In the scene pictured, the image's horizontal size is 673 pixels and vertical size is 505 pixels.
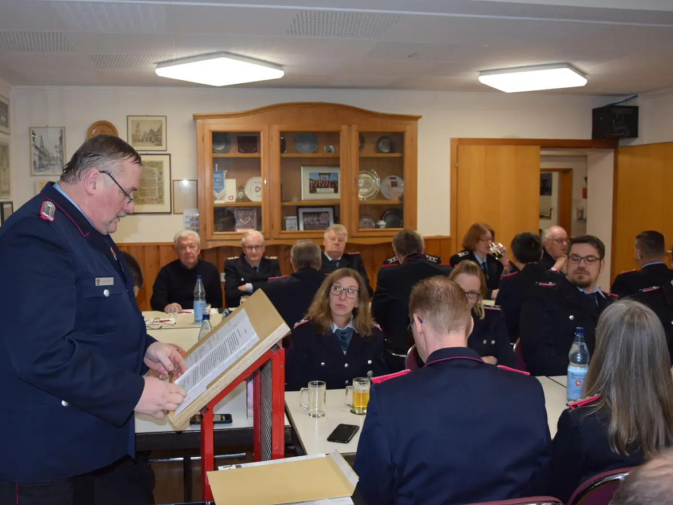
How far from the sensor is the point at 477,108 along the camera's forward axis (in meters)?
6.86

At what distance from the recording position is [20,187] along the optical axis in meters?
5.74

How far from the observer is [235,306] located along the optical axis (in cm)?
483

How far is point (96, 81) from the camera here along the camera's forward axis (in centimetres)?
560

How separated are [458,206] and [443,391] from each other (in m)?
5.44

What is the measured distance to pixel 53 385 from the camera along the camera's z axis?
145 cm

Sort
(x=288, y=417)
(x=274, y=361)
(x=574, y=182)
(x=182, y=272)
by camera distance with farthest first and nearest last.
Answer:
(x=574, y=182) → (x=182, y=272) → (x=288, y=417) → (x=274, y=361)

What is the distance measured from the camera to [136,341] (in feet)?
5.87

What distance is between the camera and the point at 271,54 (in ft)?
15.4

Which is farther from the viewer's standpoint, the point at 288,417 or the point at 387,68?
the point at 387,68

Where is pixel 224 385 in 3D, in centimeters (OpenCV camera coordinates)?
(-26, 31, 141)

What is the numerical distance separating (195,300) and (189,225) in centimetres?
212

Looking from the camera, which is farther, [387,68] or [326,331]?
[387,68]

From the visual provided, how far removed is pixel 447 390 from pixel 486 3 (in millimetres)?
2614

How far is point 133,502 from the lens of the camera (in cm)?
190

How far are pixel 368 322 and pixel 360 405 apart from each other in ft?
2.61

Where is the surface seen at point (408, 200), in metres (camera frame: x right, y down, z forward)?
(0.74, -0.54, 6.39)

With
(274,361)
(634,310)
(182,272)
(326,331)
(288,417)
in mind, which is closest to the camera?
(274,361)

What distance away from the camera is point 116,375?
60.1 inches

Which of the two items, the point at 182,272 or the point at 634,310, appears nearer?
the point at 634,310

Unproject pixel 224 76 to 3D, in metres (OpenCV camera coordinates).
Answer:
(-0.92, -1.44, 4.96)

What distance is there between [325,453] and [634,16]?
337 cm

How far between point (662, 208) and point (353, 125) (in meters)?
3.59
